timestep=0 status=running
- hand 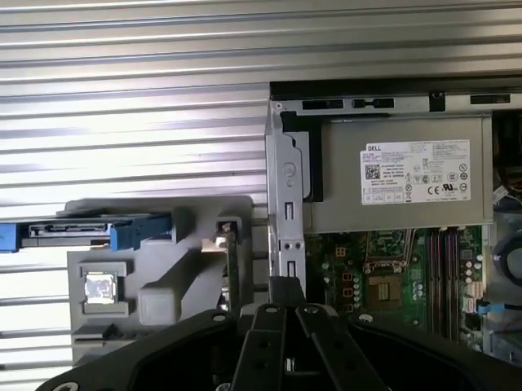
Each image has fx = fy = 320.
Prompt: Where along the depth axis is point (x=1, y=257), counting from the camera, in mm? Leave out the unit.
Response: 380

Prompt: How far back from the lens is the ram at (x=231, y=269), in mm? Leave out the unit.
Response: 306

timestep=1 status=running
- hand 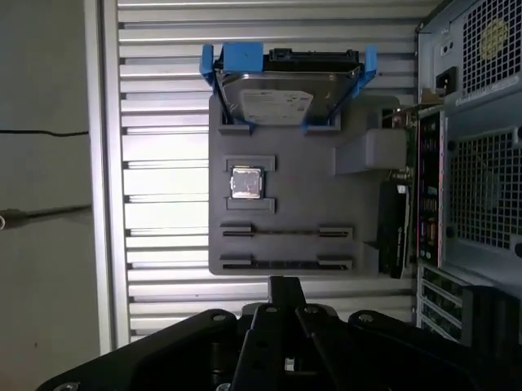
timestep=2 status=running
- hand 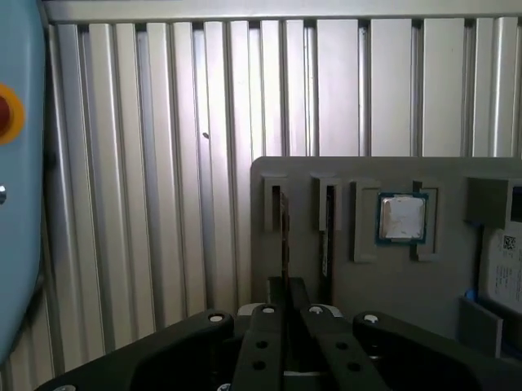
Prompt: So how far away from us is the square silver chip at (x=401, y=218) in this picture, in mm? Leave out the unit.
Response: 222

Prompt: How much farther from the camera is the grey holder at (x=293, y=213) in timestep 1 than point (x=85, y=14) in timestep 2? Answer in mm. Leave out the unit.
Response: 148

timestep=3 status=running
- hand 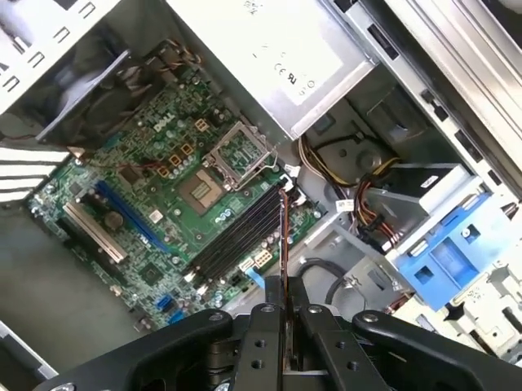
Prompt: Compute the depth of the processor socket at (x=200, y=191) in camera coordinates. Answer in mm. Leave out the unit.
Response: 369

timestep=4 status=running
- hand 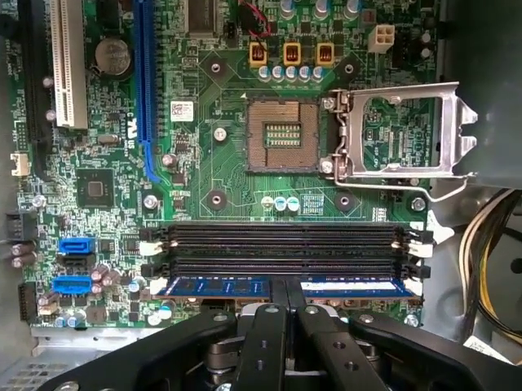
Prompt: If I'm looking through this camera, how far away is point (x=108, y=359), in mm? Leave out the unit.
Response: 85

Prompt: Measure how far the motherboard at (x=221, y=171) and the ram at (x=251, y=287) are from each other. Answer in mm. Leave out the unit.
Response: 68

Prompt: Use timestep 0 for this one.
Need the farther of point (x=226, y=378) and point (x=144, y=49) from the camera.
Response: point (x=144, y=49)

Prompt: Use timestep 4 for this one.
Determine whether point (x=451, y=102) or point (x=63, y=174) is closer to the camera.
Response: point (x=451, y=102)

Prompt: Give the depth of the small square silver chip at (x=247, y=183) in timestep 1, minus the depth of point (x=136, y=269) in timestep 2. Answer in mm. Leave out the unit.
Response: 116

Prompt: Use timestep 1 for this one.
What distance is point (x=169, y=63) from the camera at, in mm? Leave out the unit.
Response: 366

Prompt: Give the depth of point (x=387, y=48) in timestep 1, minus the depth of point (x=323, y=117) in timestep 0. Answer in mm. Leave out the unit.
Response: 153

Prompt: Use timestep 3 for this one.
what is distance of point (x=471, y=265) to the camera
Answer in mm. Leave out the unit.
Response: 228

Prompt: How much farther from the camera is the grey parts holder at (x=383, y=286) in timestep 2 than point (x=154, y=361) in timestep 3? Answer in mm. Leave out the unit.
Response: 152

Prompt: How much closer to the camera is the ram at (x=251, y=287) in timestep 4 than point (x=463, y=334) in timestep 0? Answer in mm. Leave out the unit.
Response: 194

